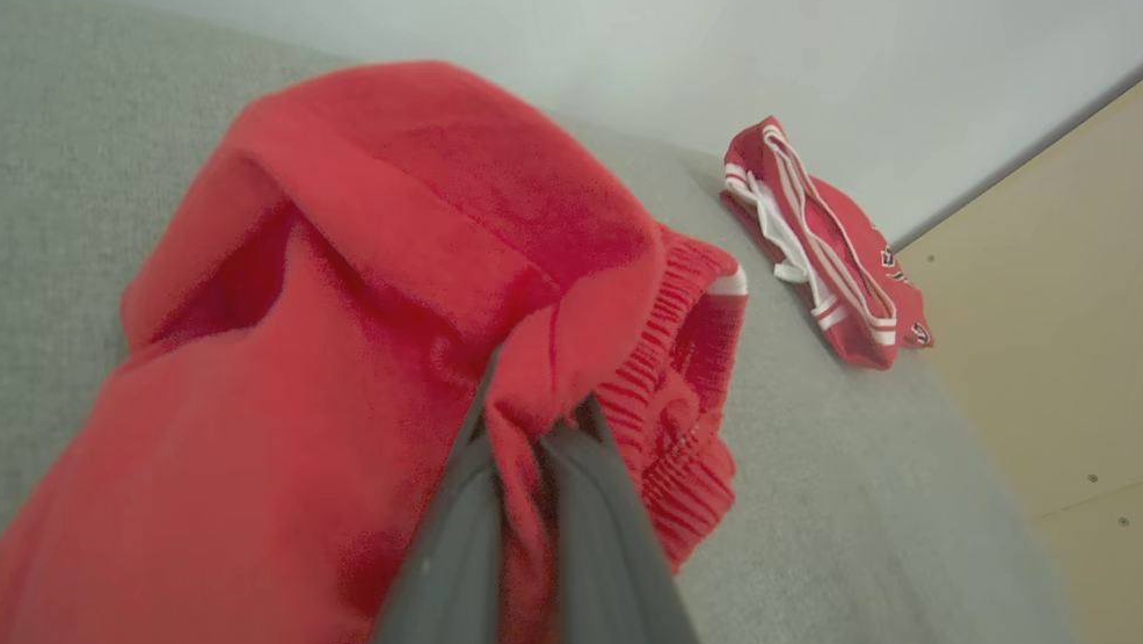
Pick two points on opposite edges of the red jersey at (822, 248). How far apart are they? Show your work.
Actual size ≈ 18.4 cm
Endpoints: (736, 137), (901, 348)
Apparent size = √((901 − 736)² + (348 − 137)²) = 268 px
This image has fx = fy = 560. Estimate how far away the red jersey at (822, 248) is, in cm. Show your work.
Depth = focal length × actual size ÷ apparent size = 560 × 18.4 ÷ 268 = 38.4 cm
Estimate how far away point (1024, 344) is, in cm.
95.5
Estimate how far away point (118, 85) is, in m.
0.187
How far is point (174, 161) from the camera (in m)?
0.178
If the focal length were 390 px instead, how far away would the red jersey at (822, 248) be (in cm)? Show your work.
Depth = focal length × actual size ÷ apparent size = 390 × 18.4 ÷ 268 = 26.8 cm
